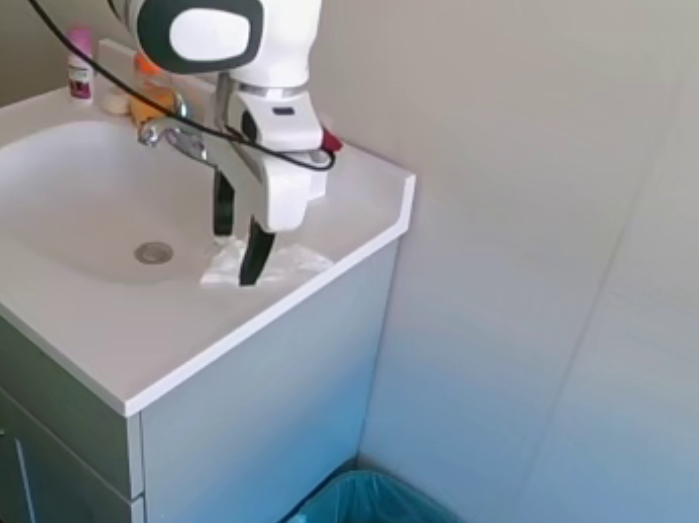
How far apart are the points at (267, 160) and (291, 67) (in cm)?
9.1
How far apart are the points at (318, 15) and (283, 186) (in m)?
0.159
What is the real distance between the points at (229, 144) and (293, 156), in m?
0.111
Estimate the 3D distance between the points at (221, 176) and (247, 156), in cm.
9.1
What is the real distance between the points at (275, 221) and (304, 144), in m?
0.076
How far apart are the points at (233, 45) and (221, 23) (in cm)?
2.3
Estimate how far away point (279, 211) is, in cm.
74.0
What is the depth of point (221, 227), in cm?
90.1
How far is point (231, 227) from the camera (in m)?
0.906
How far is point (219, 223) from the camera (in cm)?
89.7
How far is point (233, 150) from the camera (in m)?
0.811
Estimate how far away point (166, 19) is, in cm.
65.9
